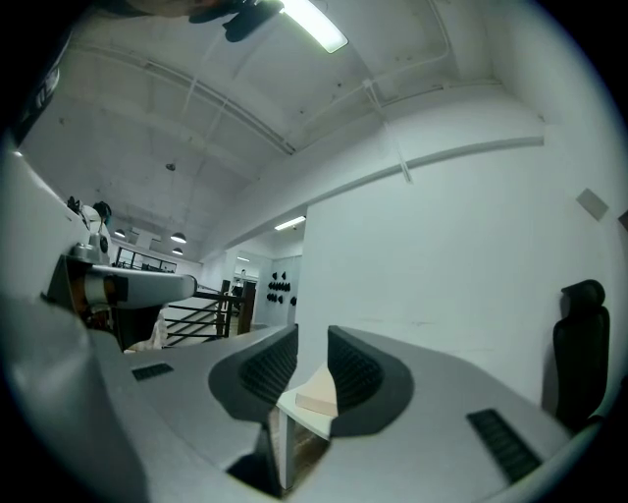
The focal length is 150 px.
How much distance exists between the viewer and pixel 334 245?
1.238 metres

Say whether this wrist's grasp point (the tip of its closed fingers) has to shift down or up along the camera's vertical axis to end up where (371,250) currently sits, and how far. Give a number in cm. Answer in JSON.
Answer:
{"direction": "up", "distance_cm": 7.4}

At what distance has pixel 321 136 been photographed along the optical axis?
6.118ft

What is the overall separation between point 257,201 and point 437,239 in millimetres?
2844

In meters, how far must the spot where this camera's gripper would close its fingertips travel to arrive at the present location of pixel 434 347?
0.902

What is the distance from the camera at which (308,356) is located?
1072mm

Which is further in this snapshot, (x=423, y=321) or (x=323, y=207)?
(x=323, y=207)

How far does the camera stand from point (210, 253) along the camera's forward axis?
4.911 m

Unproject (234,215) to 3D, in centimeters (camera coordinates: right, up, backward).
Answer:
(-224.1, 102.6, -367.0)

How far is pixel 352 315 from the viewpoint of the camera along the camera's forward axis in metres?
0.952

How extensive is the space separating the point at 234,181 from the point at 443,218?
4.299m

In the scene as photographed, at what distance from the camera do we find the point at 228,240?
3.396m

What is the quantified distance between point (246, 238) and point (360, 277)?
2.659 m

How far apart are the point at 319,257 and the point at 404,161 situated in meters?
1.068

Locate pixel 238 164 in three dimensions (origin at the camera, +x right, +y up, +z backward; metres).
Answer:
(-1.717, 1.976, -2.783)

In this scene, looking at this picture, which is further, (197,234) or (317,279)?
(197,234)

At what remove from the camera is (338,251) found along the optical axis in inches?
47.10

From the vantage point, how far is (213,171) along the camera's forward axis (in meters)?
2.990

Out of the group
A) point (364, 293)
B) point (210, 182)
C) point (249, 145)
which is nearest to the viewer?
point (364, 293)

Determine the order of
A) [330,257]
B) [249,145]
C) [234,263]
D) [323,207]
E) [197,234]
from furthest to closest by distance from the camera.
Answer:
[197,234] > [234,263] > [249,145] > [323,207] > [330,257]

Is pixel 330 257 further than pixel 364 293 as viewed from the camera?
Yes

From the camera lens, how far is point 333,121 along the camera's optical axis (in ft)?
5.606

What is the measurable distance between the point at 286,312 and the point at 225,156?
4.505m

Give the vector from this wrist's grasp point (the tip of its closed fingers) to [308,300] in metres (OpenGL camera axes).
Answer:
(-0.056, -0.357, -1.141)

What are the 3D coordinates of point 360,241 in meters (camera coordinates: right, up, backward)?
(0.338, 0.090, -1.082)

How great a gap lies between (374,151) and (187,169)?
14.248 feet

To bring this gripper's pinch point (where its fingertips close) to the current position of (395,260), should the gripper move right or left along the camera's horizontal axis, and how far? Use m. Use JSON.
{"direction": "right", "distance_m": 0.517}
